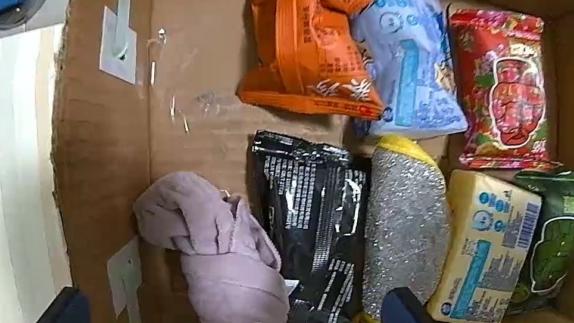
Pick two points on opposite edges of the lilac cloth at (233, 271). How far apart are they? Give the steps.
Real size ~ 4.9 cm
Endpoints: (188, 292), (276, 252)
Size in the image = sqrt((276 - 188)**2 + (292 - 252)**2) = 97 px
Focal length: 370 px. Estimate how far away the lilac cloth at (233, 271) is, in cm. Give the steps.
Distance from the camera = focal length * real size / size in the image = 370 * 4.9 / 97 = 18.7 cm
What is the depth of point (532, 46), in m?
0.17
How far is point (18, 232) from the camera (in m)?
0.23
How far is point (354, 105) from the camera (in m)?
0.18
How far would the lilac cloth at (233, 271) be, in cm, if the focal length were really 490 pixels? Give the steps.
Distance from the camera = focal length * real size / size in the image = 490 * 4.9 / 97 = 24.8 cm
